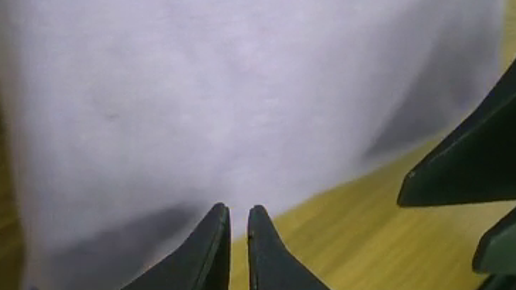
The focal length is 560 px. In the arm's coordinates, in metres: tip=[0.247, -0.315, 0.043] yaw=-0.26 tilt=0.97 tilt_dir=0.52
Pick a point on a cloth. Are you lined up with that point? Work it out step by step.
Cloth: pixel (236, 0)
Spot straight below the gripper: (172, 194)
Error right in the image ≈ 0.025 m
Error up in the image ≈ 0.056 m
Image right, in the arm's axes = (cos(yaw), sin(yaw)) = (cos(-0.26), sin(-0.26)) = (0.966, -0.257)
Image up, in the arm's axes = (-sin(yaw), cos(yaw)) = (0.257, 0.966)
Move = error right × image right + error up × image up = 0.025 × (0.966, -0.257) + 0.056 × (0.257, 0.966) = (0.039, 0.048) m
Target = tip + move = (0.247, -0.315) + (0.039, 0.048) = (0.286, -0.267) m
Length of the move = √(0.039² + 0.048²) = 0.062 m
Lined up (within 0.02 m)? 0.062 ≥ 0.02, so no
